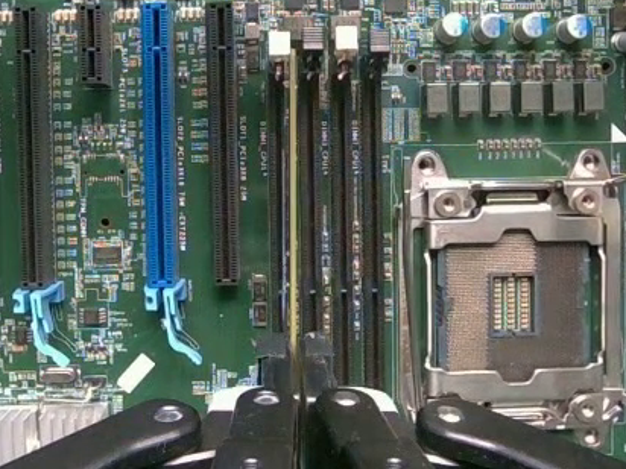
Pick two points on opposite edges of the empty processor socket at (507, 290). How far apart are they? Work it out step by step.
Physical size ≈ 6.8 cm
Edge pixels: (425, 293), (620, 286)
Size in the image = √((620 − 425)² + (293 − 286)²) = 195 px
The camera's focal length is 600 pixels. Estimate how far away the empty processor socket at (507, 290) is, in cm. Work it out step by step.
Distance from the camera = focal length × physical size / size in the image = 600 × 6.8 / 195 = 20.9 cm
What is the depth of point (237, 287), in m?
0.200
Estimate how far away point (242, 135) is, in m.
0.200
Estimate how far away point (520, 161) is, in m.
0.201
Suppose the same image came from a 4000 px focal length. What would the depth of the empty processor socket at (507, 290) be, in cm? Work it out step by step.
Distance from the camera = focal length × physical size / size in the image = 4000 × 6.8 / 195 = 139.5 cm
